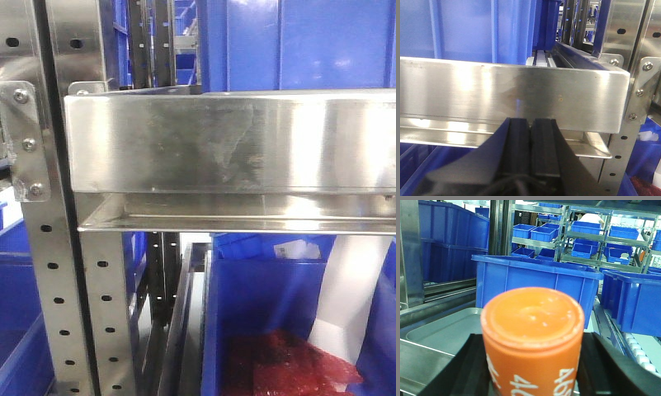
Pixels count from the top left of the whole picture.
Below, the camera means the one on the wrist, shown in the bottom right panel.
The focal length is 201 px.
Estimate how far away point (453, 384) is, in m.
0.074
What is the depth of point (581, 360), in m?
0.093
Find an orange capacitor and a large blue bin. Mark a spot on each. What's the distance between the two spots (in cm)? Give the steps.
Orange capacitor: at (532, 323), depth: about 8.1 cm
Large blue bin: at (534, 278), depth: about 54.9 cm
Gap in the image plane: about 5.0 cm
Depth gap = 54.9 - 8.1 = 46.8 cm
Total distance = sqrt(gap in the image plane^2 + depth gap^2) = sqrt(5.0^2 + 46.8^2) = 47.1 cm
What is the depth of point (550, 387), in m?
0.080
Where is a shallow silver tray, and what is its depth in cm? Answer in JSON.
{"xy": [445, 330], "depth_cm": 44.8}
